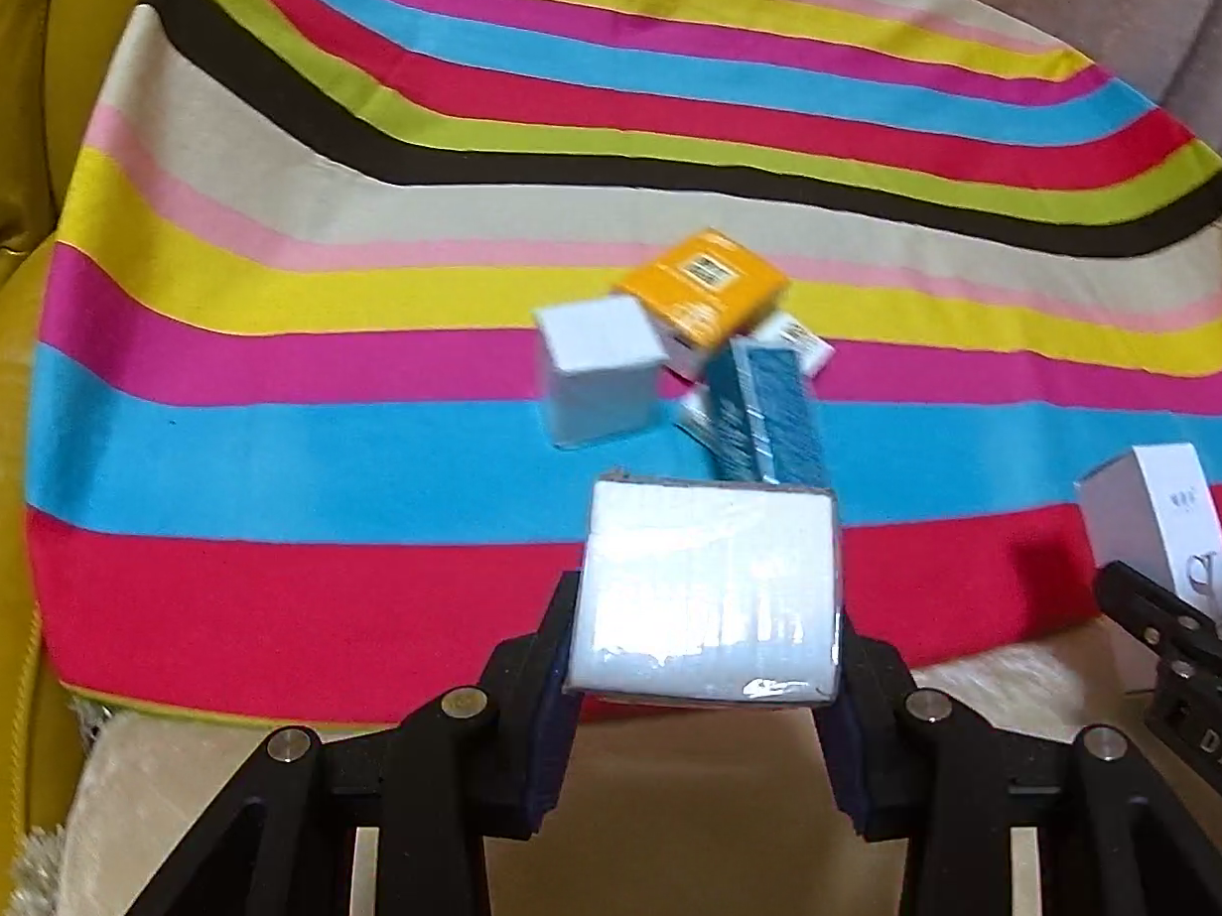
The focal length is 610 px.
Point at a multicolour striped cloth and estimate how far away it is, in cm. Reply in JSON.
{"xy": [374, 137], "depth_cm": 31.9}
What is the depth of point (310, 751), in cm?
6.3
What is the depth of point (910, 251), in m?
0.381
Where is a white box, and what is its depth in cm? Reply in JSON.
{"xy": [601, 356], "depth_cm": 20.7}
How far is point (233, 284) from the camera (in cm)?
23.5
